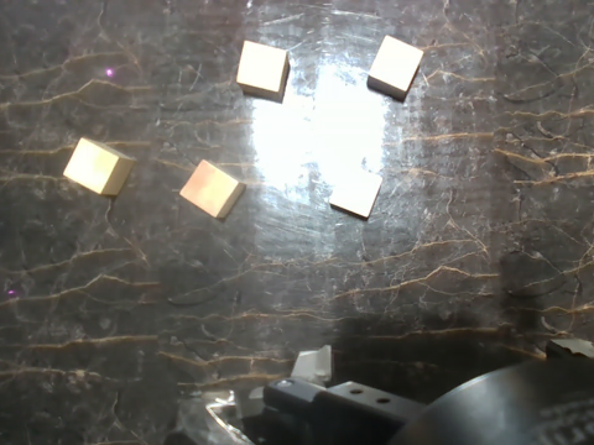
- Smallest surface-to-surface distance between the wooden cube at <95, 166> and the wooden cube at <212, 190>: 1.7 in
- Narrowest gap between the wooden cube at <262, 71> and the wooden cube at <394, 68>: 2.2 in
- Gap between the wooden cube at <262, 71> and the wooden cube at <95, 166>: 3.7 in
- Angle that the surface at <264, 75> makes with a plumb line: 88 deg
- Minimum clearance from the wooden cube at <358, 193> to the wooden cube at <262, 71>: 2.9 in
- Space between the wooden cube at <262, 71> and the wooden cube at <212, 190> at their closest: 2.2 in
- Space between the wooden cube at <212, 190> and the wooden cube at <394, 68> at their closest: 4.6 in
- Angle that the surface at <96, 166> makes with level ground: 4 deg
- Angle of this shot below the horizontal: 85 deg
